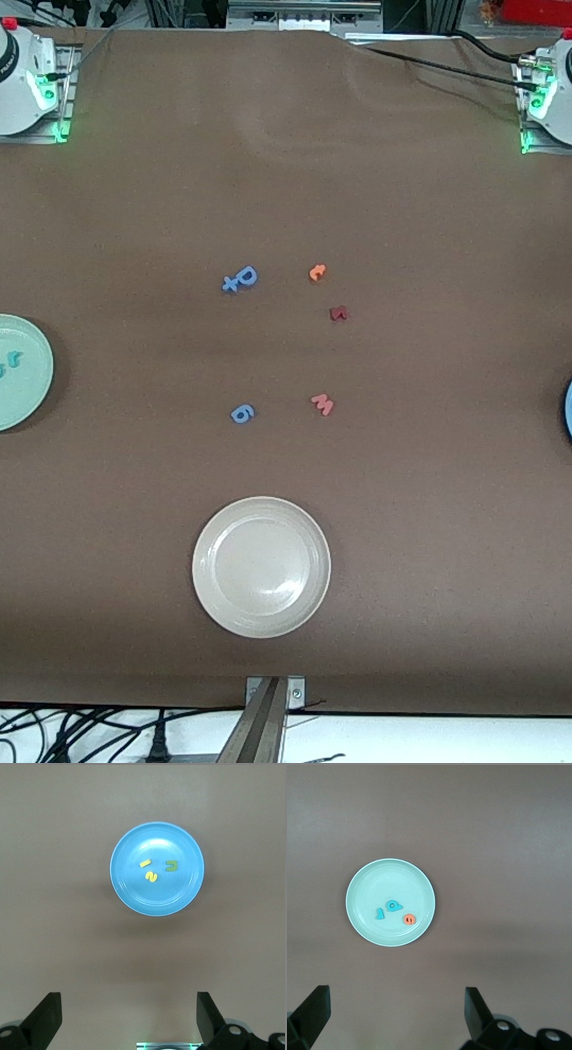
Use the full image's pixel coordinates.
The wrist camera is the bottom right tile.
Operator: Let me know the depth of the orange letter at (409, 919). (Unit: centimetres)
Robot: 53.2 centimetres from the camera.
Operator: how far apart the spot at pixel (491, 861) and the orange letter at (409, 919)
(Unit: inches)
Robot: I'd say 8.9 inches.
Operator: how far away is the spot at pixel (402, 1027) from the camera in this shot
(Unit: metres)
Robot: 0.590 metres, roughly.
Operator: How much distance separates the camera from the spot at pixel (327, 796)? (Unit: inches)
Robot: Roughly 18.9 inches from the viewpoint.
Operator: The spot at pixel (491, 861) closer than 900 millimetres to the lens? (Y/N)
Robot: Y
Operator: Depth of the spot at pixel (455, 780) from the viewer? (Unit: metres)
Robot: Roughly 0.493 metres from the viewpoint.
